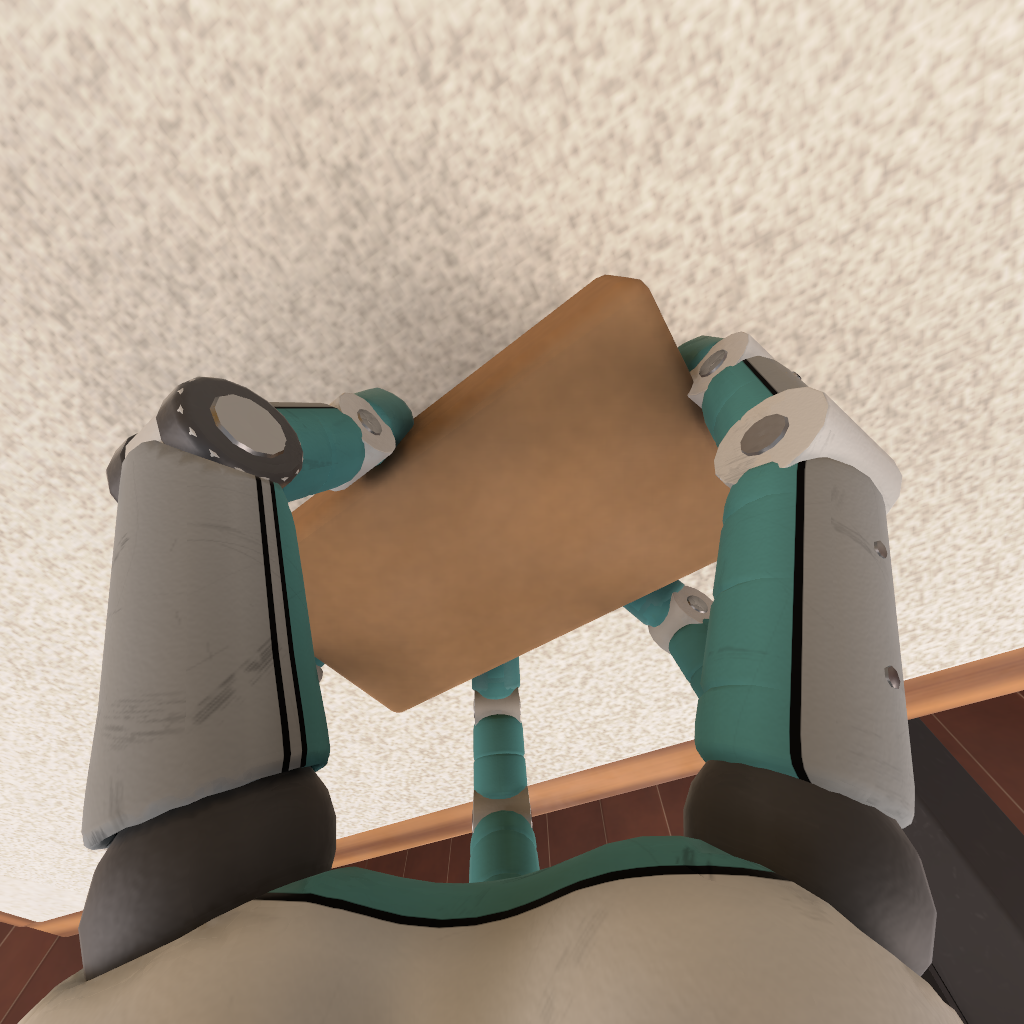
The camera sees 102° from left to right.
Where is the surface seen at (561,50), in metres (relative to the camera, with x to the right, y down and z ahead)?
(0.014, -0.132, 0.118)

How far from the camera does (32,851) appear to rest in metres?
0.393

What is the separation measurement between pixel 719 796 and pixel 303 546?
10.7 cm

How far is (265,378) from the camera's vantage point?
0.165 metres

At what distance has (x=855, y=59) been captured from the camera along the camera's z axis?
0.119m

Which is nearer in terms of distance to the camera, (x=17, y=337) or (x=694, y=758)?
(x=17, y=337)

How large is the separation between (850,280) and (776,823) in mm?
186

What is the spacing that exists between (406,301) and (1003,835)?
2.416ft

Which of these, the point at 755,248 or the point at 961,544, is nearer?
the point at 755,248

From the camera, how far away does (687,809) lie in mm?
42

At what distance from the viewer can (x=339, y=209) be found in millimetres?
137

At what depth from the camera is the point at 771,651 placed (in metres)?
0.043

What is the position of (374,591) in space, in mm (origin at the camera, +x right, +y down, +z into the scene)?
(-40, 23, 120)

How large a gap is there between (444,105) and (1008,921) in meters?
0.693

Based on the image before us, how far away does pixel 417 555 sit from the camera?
11.4cm

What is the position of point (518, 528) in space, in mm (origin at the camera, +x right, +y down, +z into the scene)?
(2, 4, 109)

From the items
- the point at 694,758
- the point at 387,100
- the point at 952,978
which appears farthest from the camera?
the point at 952,978

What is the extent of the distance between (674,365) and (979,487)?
0.210 metres

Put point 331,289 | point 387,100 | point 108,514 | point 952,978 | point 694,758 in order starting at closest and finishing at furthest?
point 387,100 < point 331,289 < point 108,514 < point 694,758 < point 952,978

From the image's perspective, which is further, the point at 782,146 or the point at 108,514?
the point at 108,514

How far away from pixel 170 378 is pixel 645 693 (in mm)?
301

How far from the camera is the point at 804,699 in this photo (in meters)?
0.039

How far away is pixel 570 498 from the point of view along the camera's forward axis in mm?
104
